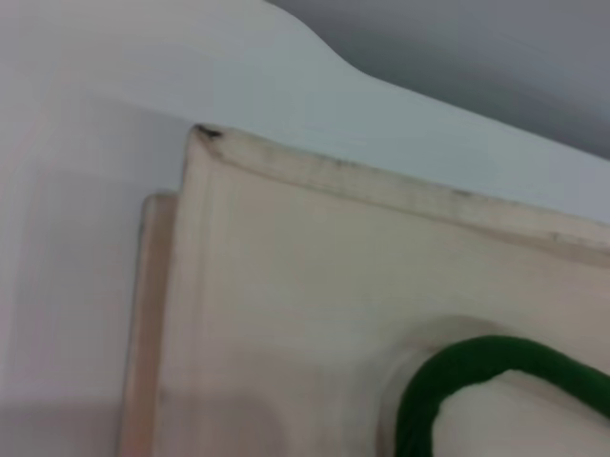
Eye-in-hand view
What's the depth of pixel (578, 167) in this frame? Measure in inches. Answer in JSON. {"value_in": 17.2}
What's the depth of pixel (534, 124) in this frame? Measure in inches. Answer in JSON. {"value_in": 18.9}
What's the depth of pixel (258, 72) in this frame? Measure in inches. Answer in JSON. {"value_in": 13.0}
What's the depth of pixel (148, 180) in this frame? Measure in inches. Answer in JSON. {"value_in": 10.9}
